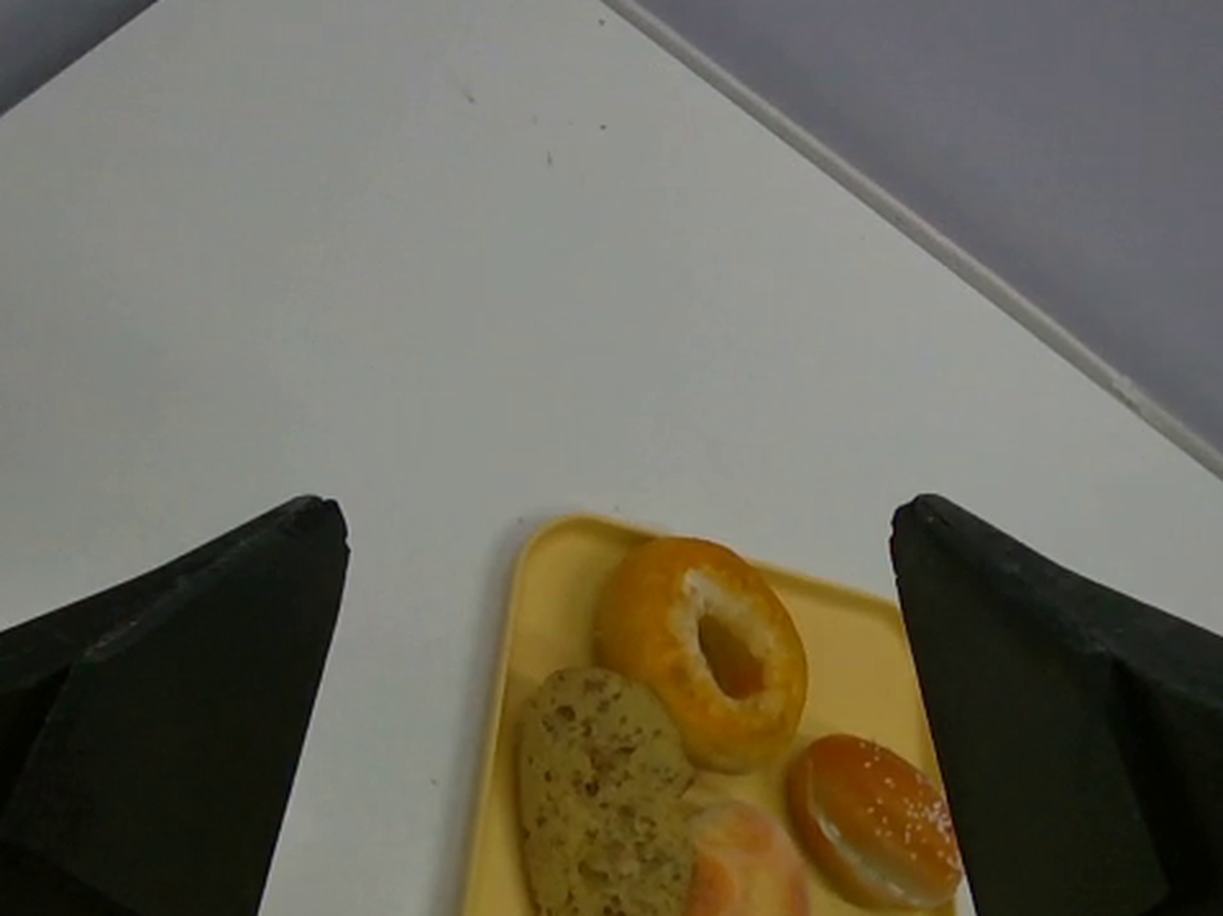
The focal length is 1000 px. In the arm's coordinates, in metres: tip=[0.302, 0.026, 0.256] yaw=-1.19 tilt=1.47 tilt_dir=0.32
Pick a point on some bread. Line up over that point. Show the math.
Bread: at (607, 773)
Spot straight below the gripper: (289, 801)
Error right in the image ≈ 0.102 m
Error up in the image ≈ 0.013 m
Image right, in the arm's axes = (cos(yaw), sin(yaw)) = (cos(-1.19), sin(-1.19)) = (0.372, -0.928)
Image up, in the arm's axes = (-sin(yaw), cos(yaw)) = (0.928, 0.372)
Move = error right · image right + error up · image up = 0.102 · (0.372, -0.928) + 0.013 · (0.928, 0.372) = (0.050, -0.090) m
New position = tip + move = (0.302, 0.026) + (0.050, -0.090) = (0.352, -0.064) m
Length of the move = √(0.050² + (-0.090)²) = 0.103 m
Lined up already (within 0.02 m)? 0.103 ≥ 0.02, so no
